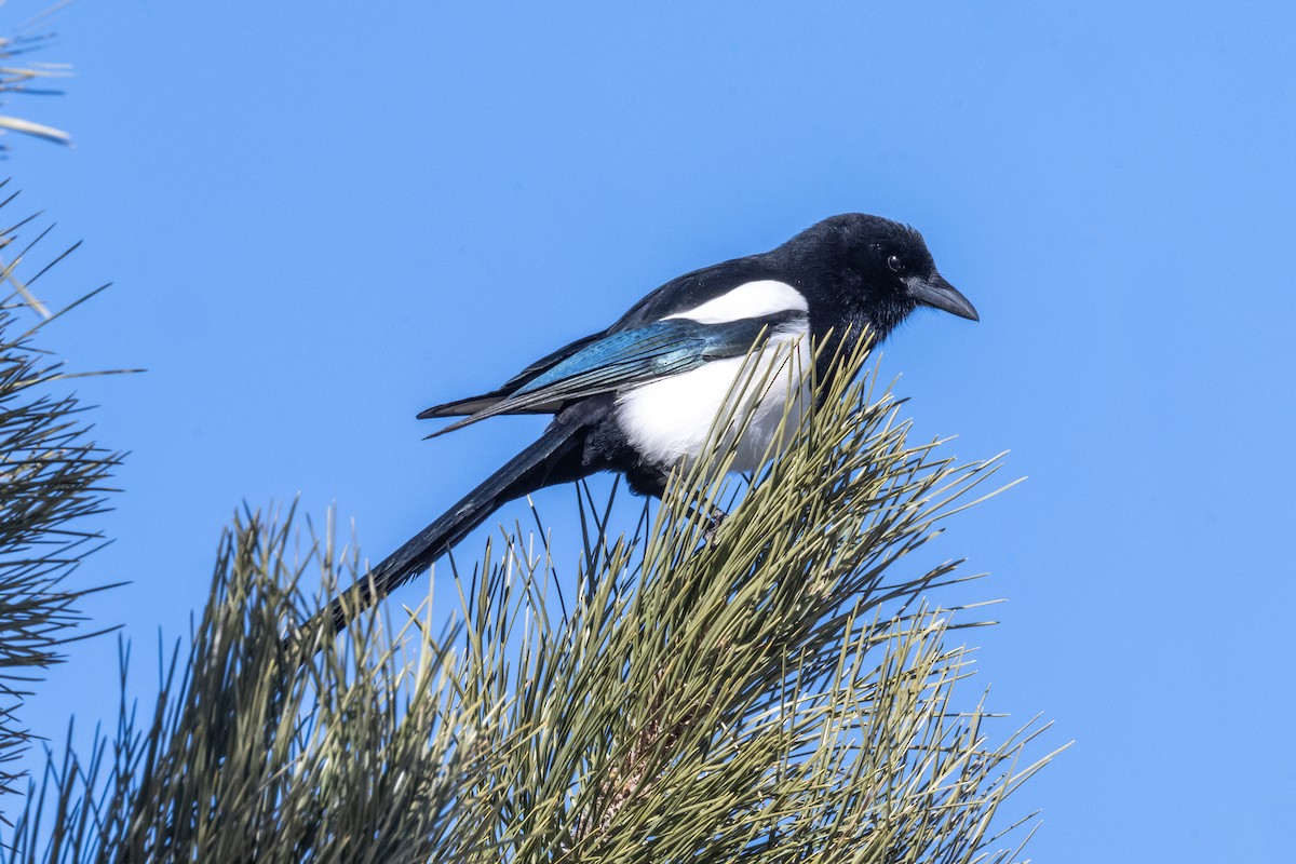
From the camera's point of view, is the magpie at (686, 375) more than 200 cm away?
no
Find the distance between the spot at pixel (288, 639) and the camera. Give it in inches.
23.1
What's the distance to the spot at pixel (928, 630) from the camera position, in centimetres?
70.0
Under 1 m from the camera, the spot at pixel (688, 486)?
yes
